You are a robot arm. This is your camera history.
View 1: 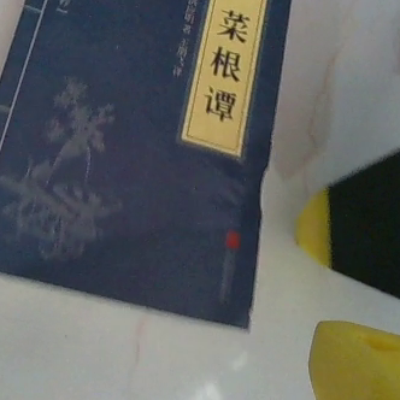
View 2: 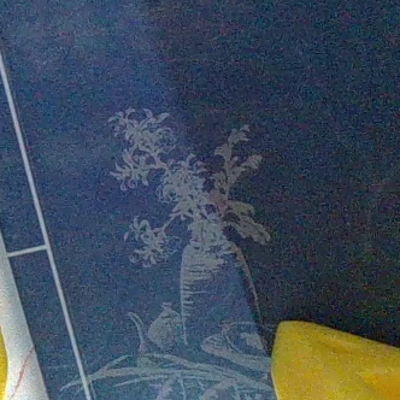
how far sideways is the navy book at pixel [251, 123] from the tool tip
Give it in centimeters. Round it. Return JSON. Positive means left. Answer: {"left_cm": -2}
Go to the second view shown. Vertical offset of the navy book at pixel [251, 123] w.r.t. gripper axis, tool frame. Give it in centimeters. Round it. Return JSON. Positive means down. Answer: {"down_cm": -4}
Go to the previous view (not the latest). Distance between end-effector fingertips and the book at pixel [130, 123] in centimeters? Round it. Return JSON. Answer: {"estimate_cm": 14}
